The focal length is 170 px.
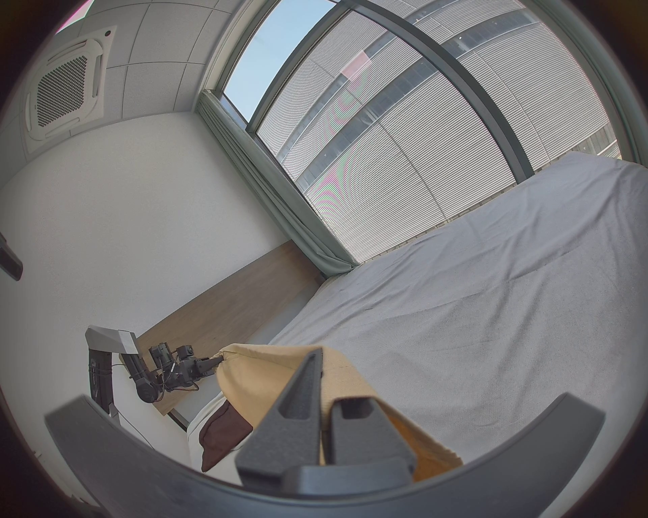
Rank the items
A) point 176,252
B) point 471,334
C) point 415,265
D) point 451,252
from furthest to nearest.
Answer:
point 176,252 → point 415,265 → point 451,252 → point 471,334

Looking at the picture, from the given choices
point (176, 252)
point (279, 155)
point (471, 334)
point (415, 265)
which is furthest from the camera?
point (279, 155)

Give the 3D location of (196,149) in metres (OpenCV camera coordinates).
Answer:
(-1.180, -1.031, 1.242)

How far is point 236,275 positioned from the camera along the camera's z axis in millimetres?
1105

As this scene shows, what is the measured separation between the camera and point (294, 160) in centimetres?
135.0

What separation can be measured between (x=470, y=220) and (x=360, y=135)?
2.808 feet

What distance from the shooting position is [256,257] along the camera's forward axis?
1.28m

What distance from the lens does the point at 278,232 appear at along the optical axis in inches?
58.89

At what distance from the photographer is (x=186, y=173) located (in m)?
1.12

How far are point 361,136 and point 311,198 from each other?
24.32 inches

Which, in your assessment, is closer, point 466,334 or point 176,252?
point 466,334

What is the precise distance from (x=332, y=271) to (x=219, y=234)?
2.957ft

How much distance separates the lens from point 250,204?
1.42 meters

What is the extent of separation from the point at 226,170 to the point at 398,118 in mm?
1457

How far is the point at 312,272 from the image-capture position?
4.933 ft

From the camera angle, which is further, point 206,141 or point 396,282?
point 206,141

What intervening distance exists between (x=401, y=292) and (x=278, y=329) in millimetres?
859

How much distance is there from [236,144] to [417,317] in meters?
1.81

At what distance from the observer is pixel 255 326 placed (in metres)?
1.03

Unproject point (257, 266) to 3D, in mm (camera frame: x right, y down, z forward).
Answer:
(-480, 45, 1224)

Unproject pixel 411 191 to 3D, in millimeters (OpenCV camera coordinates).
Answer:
(560, -439, 1001)

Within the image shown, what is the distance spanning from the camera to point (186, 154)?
1160mm
